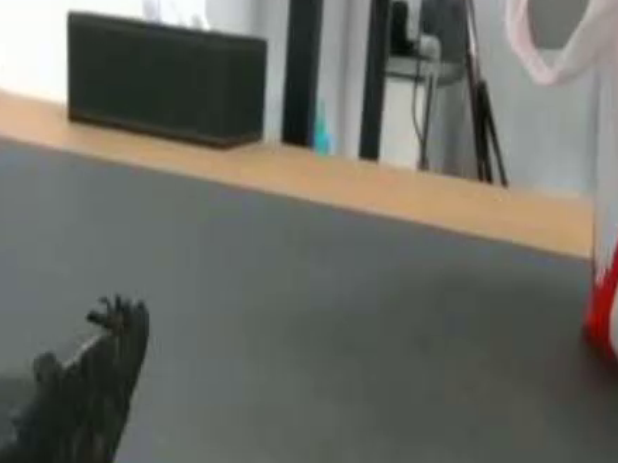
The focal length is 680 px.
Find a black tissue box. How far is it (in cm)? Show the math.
Position in the image: (182, 83)
Edge pixels: (68, 66), (264, 96)
Size in the image = √((264 - 68)² + (96 - 66)²) = 198 px
Actual size ≈ 22.8 cm
Distance from the camera = focal length · actual size / size in the image = 680 · 22.8 / 198 = 78.3 cm
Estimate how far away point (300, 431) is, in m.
0.293
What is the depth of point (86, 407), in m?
0.102
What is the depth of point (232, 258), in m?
0.464
